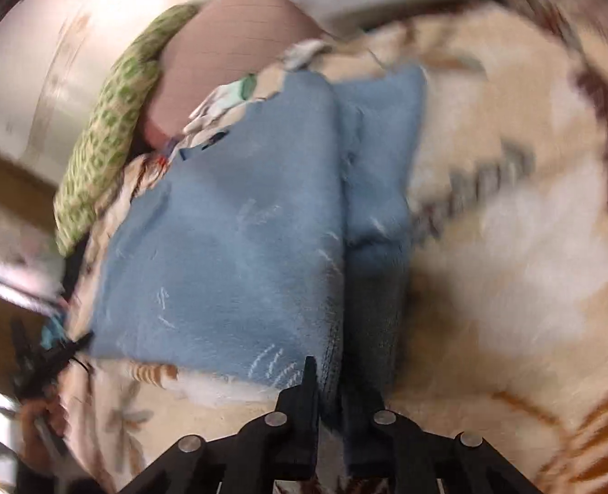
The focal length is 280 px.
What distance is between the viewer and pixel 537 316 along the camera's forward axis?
0.087m

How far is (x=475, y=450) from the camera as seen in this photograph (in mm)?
49

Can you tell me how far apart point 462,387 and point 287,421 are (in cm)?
8.0

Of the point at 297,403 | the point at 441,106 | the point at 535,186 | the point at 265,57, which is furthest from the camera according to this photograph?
the point at 265,57

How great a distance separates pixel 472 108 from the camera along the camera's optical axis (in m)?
0.159

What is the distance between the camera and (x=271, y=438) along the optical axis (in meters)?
0.063

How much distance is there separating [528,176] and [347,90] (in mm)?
177

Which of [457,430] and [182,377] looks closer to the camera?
[457,430]

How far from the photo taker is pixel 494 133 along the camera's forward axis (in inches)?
5.57

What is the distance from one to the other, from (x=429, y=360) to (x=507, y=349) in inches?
1.48

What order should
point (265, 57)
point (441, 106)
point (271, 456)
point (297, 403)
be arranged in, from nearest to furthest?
point (271, 456), point (297, 403), point (441, 106), point (265, 57)

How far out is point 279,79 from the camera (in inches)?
13.66

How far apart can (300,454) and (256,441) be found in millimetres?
12

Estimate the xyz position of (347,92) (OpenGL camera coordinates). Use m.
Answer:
(0.037, 0.145, -0.230)

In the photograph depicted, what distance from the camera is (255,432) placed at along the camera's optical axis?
64 millimetres

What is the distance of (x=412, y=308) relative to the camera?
0.418ft

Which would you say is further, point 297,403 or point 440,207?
point 440,207

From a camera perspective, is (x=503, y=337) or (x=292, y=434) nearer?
(x=292, y=434)

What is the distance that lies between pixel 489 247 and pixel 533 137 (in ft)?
0.293

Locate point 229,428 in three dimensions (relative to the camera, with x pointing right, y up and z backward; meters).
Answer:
(-0.049, -0.110, -0.143)

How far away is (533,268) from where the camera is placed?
0.099m

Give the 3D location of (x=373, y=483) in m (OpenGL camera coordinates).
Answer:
(0.030, -0.104, -0.088)

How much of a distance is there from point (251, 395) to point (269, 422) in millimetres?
86
